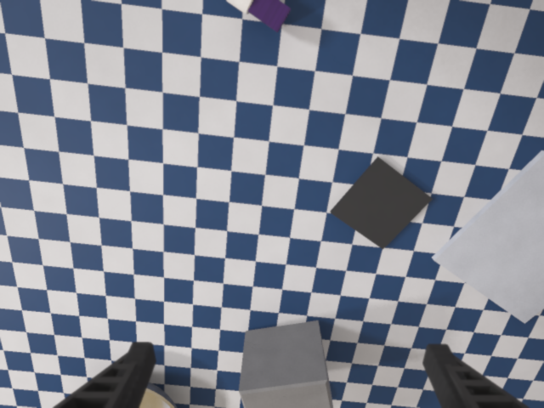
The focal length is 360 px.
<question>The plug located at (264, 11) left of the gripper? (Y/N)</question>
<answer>Y</answer>
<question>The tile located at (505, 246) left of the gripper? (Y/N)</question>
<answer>N</answer>
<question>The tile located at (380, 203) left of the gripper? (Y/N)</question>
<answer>N</answer>
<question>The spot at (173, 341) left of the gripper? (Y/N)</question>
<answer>Y</answer>
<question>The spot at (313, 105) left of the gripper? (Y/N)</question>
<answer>N</answer>
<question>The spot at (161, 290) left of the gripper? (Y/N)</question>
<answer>Y</answer>
